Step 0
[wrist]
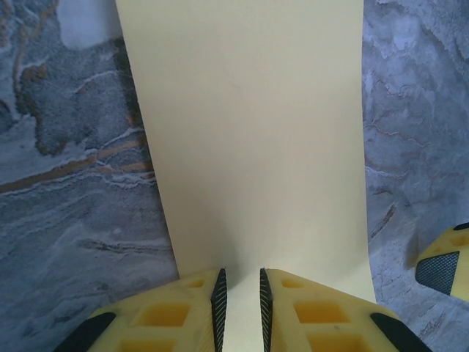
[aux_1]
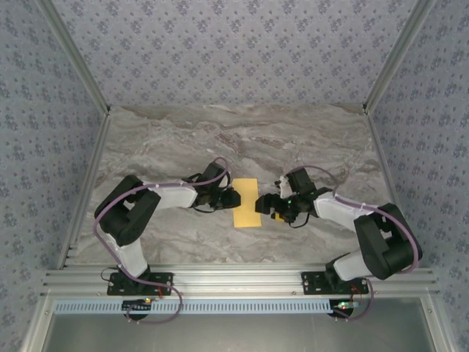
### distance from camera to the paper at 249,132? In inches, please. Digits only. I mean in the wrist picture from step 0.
4

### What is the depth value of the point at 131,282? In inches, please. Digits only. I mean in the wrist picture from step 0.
3

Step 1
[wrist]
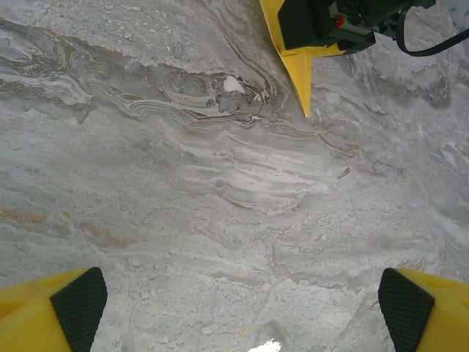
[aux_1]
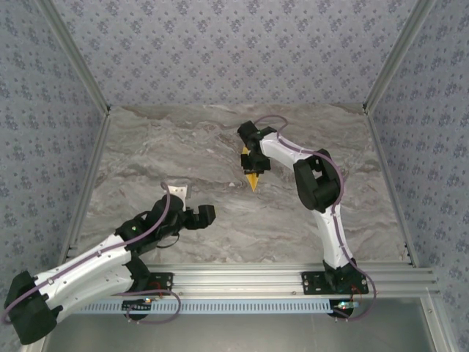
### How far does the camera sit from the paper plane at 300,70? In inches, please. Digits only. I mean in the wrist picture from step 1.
12

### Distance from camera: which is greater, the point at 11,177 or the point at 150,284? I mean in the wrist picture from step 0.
point at 150,284

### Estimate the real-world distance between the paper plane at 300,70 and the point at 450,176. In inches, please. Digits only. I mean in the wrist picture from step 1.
12

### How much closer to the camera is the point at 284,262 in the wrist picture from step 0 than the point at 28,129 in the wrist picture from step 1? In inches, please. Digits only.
3

